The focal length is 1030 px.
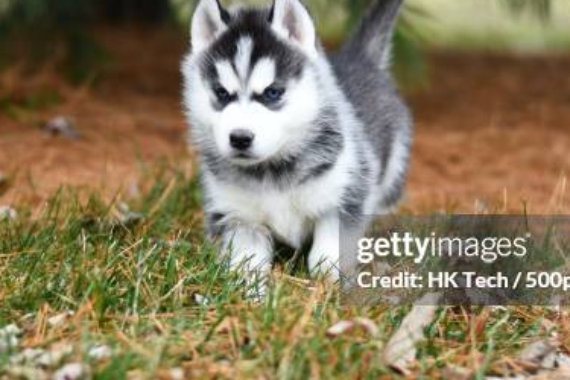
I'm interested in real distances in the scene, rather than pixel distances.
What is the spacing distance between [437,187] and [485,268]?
1454 mm

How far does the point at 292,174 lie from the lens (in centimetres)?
369

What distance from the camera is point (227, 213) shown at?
147 inches

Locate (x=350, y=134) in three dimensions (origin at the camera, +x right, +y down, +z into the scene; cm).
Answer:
(25, -21, 391)

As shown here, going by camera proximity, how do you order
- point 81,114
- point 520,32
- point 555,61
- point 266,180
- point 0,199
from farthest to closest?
point 520,32, point 555,61, point 81,114, point 0,199, point 266,180

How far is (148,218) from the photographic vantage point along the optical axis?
4.12 meters

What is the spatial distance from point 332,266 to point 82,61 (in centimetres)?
330

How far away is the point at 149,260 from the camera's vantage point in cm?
348

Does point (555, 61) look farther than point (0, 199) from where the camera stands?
Yes

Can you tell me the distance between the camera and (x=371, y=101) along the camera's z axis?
4471 mm

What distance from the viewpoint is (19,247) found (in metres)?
3.65

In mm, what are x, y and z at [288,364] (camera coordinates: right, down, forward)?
(8, 474, 2825)

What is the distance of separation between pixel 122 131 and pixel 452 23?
7.96 m

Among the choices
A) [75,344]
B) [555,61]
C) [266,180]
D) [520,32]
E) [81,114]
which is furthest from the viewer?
[520,32]

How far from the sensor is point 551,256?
12.3 ft

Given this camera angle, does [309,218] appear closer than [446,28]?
Yes

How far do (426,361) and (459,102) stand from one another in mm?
4302

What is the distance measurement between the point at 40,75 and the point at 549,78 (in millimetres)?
3959

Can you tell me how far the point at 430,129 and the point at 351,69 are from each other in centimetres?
185

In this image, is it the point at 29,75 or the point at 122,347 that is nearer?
the point at 122,347

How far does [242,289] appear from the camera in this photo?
3322 mm

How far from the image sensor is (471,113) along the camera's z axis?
6.72m

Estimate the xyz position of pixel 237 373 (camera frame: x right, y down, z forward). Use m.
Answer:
(-0.13, 0.49, 2.80)
